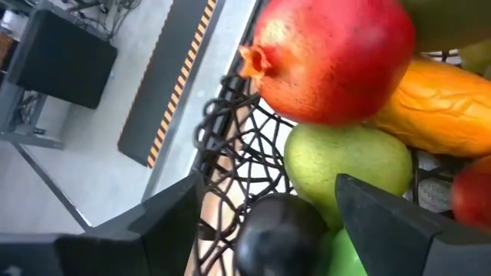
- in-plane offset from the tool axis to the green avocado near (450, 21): right by 8.8 cm; up by 6.9 cm
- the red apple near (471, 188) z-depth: 10.9 cm
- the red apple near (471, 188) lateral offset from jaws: right by 8.9 cm
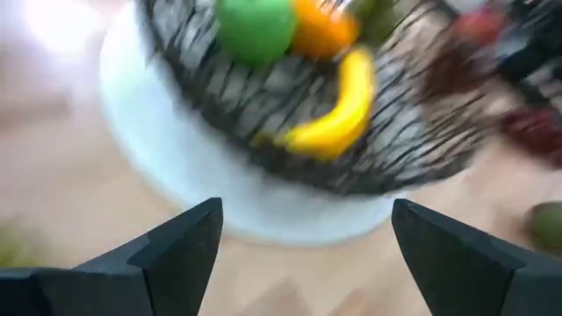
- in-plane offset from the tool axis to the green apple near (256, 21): left by 3.4 cm; up by 8.5 cm
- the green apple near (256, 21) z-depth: 24.7 cm
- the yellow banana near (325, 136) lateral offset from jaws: right by 2.5 cm
